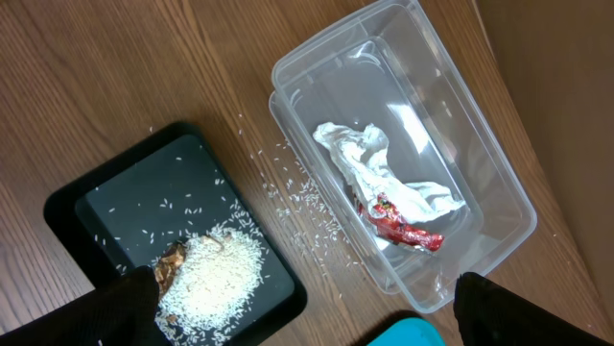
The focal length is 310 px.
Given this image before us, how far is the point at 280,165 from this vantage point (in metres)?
0.41

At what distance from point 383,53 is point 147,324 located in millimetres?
430

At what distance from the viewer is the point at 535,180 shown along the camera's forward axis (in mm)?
492

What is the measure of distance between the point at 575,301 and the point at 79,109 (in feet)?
2.55

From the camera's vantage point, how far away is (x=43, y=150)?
0.36m

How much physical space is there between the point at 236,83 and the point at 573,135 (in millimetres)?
469

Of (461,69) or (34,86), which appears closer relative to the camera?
(34,86)

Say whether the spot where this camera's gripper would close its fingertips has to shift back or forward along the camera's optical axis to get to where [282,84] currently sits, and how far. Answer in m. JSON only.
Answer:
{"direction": "forward", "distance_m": 0.232}

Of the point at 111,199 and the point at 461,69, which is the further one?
the point at 461,69

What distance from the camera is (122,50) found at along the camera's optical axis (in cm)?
37.6

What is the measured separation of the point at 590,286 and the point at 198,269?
620 millimetres

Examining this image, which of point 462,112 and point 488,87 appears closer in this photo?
point 462,112

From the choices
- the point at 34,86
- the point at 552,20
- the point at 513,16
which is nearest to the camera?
the point at 34,86

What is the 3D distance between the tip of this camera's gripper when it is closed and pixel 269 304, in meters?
0.35

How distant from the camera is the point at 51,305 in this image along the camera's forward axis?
0.36 metres

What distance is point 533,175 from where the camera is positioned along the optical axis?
1.613 feet

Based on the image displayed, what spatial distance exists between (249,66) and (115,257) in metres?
0.29

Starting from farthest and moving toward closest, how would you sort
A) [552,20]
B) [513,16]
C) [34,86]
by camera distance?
[513,16] > [552,20] > [34,86]

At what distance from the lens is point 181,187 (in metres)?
0.39

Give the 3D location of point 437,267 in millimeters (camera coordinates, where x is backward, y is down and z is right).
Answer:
(-413, 124, 172)

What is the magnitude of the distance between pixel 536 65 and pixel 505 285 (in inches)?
12.99

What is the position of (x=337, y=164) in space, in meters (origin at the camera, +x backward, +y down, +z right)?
(-0.399, -0.012, 0.036)

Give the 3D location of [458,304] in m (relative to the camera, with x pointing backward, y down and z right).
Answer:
(-0.094, 0.040, 0.046)

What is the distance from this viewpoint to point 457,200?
1.451 ft

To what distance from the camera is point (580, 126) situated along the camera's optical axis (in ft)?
1.37

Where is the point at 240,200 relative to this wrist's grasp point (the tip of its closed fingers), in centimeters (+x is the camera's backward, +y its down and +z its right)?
(-30.3, -0.1, -8.7)

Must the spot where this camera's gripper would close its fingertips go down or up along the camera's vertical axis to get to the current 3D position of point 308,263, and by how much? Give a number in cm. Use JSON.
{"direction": "down", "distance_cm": 8.6}
